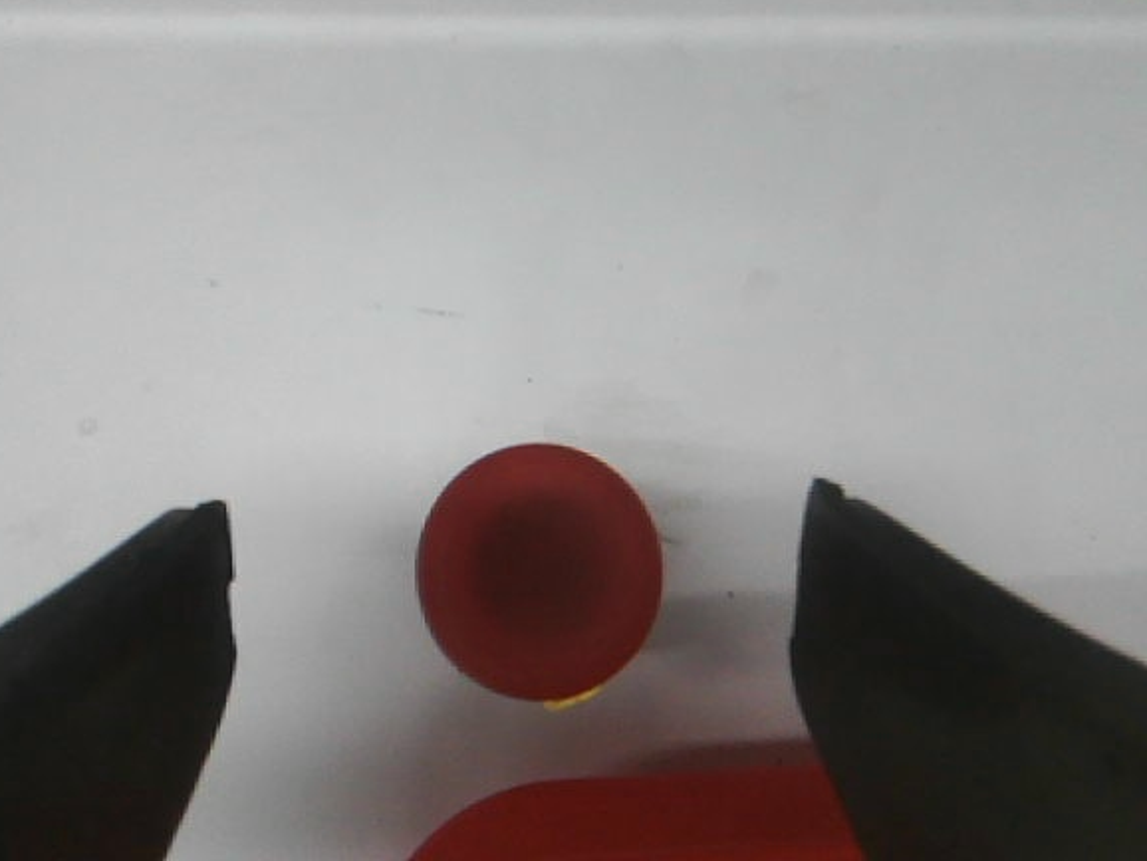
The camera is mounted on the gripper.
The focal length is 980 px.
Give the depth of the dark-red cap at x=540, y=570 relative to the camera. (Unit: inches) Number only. 5.7
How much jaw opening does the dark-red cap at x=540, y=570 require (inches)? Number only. 1.4
